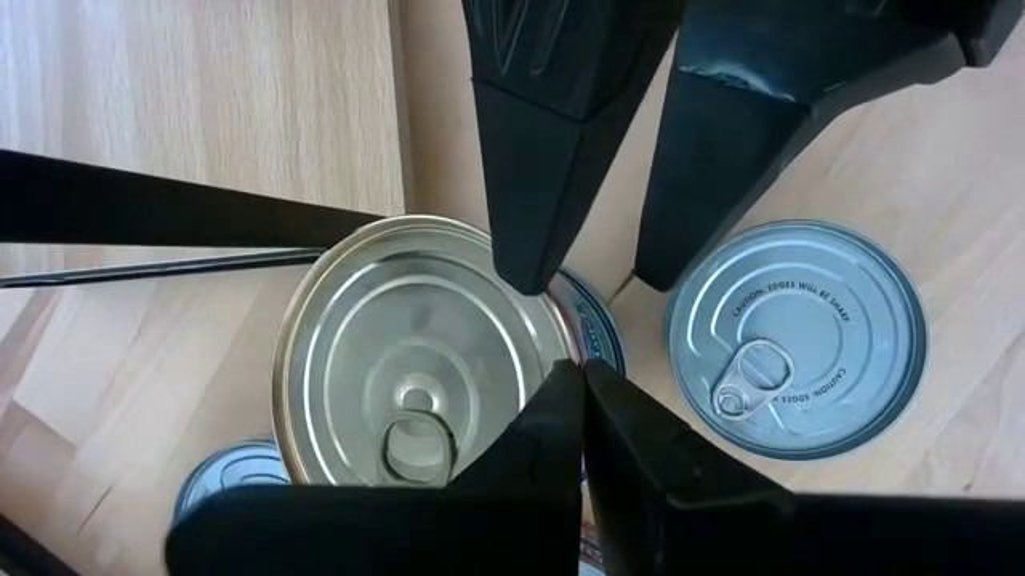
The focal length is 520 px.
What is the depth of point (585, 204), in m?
0.09
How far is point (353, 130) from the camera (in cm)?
19.2
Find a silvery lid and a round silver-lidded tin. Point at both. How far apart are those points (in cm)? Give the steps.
Silvery lid: pixel (422, 349), depth ≈ 11.6 cm
Round silver-lidded tin: pixel (795, 317), depth ≈ 18.7 cm
Gap in the image plane ≈ 12.2 cm
Depth gap = 18.7 - 11.6 = 7.1 cm
Straight-line distance = √(gap in the image plane² + depth gap²) = √(12.2² + 7.1²) = 14.1 cm
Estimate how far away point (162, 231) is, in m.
0.08
